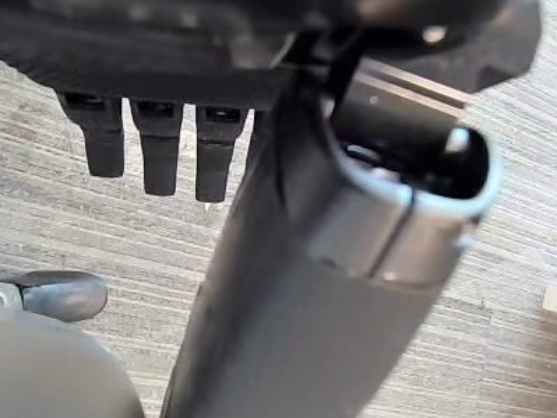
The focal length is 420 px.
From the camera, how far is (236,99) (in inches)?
3.39

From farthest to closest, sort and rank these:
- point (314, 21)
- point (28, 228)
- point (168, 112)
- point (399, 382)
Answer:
1. point (399, 382)
2. point (28, 228)
3. point (168, 112)
4. point (314, 21)

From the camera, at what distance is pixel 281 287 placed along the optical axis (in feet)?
0.207

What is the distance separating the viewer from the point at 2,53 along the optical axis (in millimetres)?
60

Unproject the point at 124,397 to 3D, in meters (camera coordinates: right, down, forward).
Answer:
(-0.052, 0.063, 0.138)

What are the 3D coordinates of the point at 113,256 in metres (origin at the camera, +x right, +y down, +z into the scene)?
(-0.243, 0.069, 0.598)

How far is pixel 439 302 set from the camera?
2.873ft

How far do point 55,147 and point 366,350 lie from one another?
2.008 feet

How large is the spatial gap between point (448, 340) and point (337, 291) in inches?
35.87

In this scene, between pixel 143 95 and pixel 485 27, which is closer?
pixel 485 27

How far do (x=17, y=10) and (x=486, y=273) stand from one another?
100.8 cm

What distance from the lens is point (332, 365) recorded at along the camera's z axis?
0.069m

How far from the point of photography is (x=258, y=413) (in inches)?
3.05

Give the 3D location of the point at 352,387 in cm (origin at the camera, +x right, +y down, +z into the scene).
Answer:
(1.2, 3.0, 7.4)

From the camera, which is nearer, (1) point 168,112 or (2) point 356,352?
(2) point 356,352

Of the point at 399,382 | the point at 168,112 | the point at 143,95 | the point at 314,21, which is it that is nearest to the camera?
the point at 314,21

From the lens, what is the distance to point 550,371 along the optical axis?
3.270 feet

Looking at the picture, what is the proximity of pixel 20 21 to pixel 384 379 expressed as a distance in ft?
0.259

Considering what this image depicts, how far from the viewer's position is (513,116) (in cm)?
100.5

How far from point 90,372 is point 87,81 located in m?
0.103

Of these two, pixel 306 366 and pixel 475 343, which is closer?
pixel 306 366

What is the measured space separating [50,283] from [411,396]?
67.3 cm

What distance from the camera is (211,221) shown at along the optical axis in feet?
2.195
